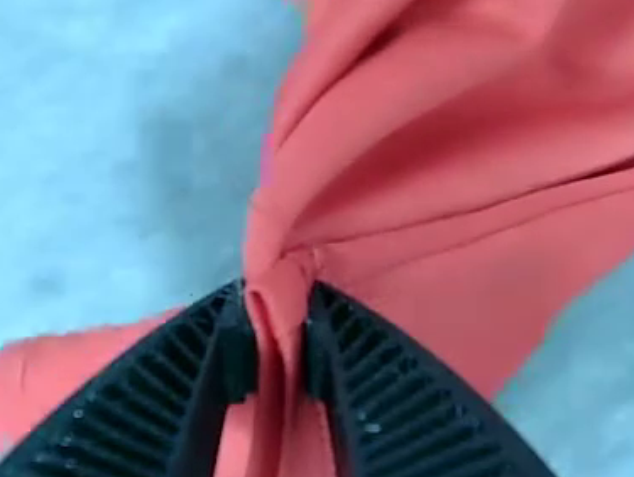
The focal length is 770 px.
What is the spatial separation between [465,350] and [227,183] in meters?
0.085

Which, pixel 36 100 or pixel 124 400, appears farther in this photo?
pixel 36 100

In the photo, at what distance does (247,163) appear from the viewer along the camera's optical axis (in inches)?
9.14

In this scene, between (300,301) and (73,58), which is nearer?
(300,301)

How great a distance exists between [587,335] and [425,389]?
151 millimetres

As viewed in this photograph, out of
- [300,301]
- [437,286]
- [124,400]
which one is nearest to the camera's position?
[124,400]

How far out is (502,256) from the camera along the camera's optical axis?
204mm

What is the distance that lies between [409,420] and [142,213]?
0.155m

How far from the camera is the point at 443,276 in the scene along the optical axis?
0.653ft

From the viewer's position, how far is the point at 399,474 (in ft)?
0.292

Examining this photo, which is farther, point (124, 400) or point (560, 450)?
point (560, 450)

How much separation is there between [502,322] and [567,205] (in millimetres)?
36

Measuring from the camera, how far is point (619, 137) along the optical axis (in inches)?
7.93

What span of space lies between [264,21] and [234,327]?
0.432 feet

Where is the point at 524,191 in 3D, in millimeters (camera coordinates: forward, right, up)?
(199, 54, 12)

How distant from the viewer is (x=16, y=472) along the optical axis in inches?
3.46

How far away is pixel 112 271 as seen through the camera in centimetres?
23.9

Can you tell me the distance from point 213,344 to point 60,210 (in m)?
0.139

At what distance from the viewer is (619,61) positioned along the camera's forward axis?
0.204 meters

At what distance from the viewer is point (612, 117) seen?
0.661 ft

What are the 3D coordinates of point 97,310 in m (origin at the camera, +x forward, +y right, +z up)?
(0.241, -0.068, -0.022)

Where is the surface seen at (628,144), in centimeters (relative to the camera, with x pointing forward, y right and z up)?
(20.2, 8.2, 2.5)

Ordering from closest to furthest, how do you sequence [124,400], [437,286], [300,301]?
[124,400]
[300,301]
[437,286]
